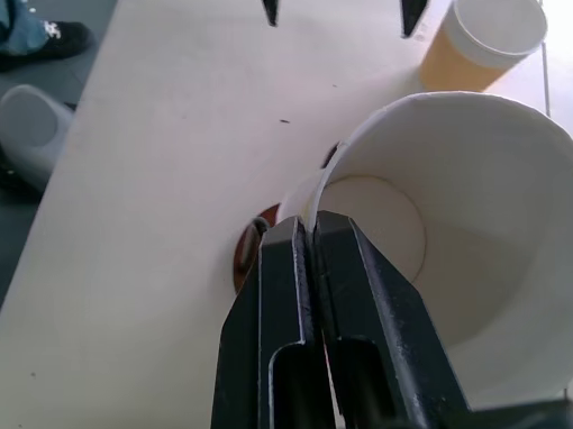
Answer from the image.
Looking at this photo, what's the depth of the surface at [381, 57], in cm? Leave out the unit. 40.1
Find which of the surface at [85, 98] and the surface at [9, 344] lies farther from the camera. surface at [85, 98]
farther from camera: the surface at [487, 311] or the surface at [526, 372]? surface at [487, 311]
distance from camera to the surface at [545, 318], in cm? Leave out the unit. 11.2
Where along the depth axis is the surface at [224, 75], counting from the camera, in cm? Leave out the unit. 35.7
